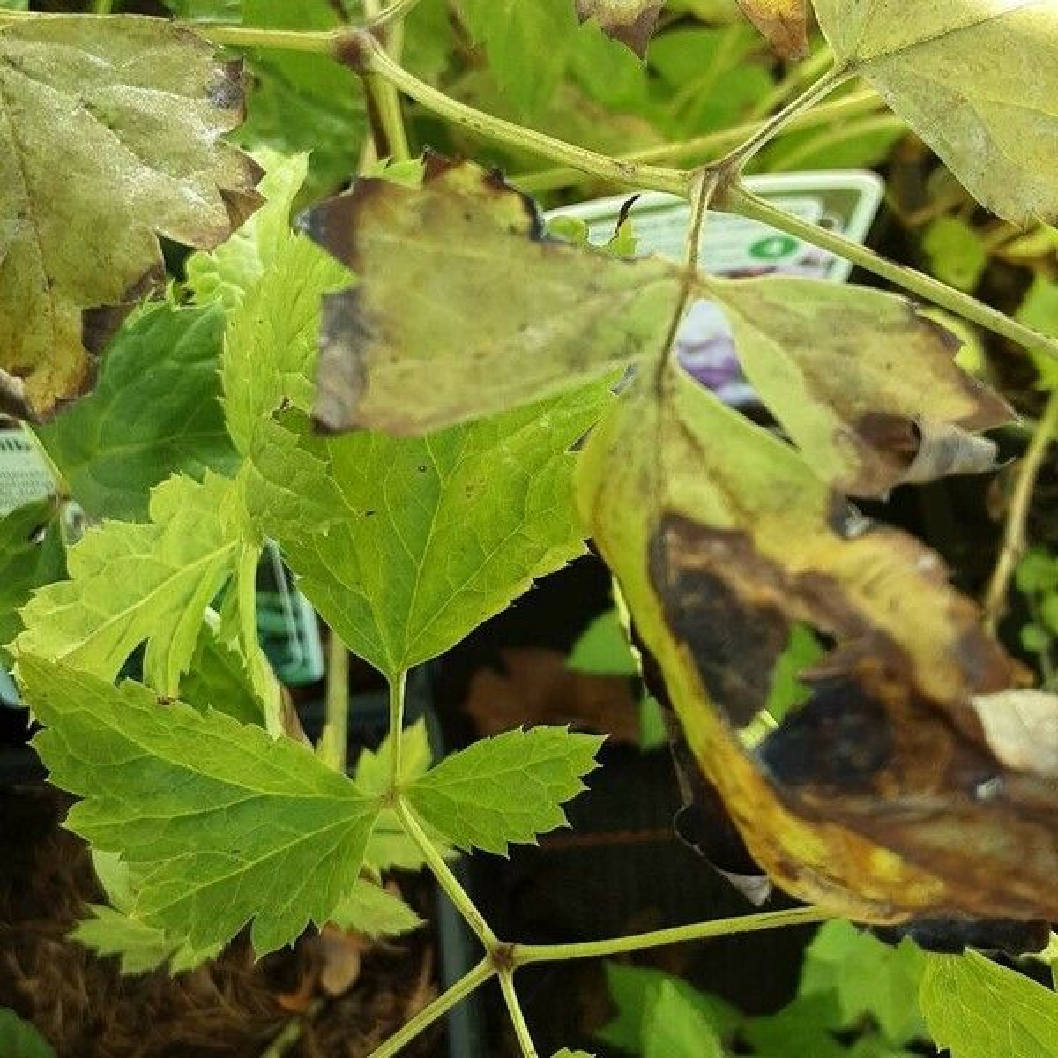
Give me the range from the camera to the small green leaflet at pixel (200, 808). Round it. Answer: I'd estimate 38 cm.
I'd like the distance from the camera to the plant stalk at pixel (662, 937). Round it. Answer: Its depth is about 39 cm.
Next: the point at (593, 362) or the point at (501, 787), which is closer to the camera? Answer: The point at (593, 362) is in front.
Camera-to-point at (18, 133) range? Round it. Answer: Maybe 35 cm.
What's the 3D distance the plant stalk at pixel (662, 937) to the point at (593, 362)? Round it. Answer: Roughly 14 cm in a straight line.
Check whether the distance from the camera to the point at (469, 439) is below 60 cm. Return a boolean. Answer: True
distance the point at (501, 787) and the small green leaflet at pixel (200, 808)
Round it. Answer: About 6 cm.
